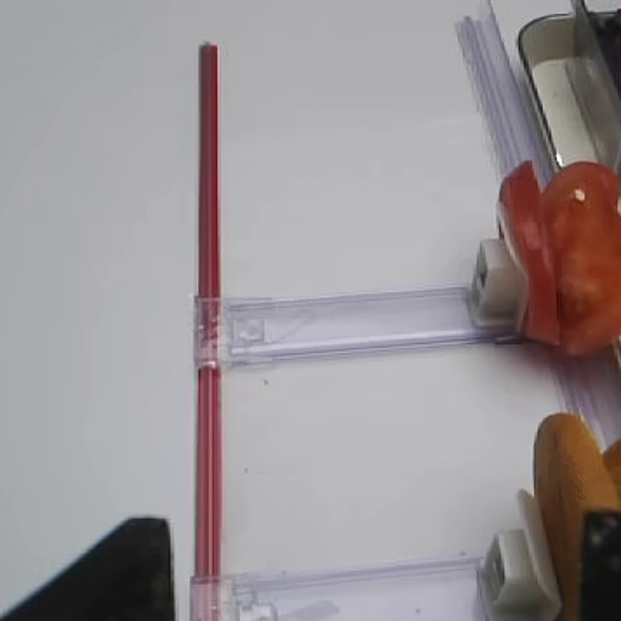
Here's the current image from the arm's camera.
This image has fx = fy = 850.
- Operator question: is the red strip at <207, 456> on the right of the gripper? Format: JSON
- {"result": false}
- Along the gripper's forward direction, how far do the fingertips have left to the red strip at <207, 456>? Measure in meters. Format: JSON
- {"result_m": 0.231}
